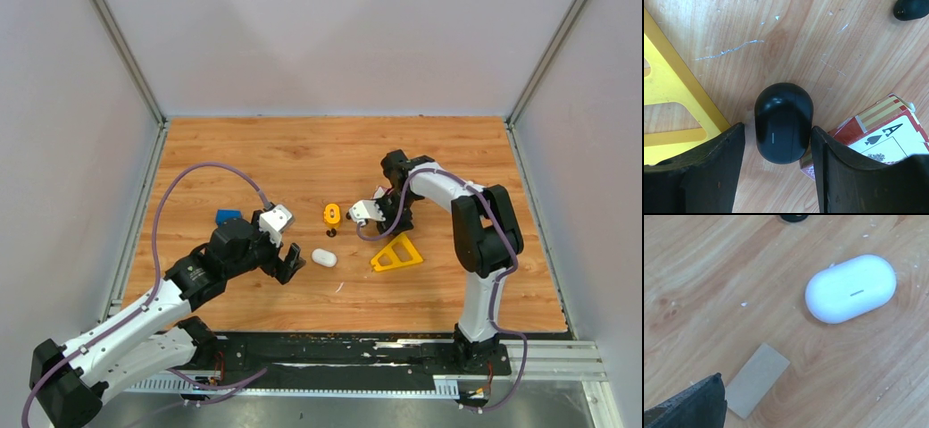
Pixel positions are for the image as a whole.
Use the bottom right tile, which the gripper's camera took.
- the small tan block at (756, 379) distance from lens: 27.8 centimetres.
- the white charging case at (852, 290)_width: 3.8 centimetres.
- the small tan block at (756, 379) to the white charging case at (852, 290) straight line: 9.0 centimetres.
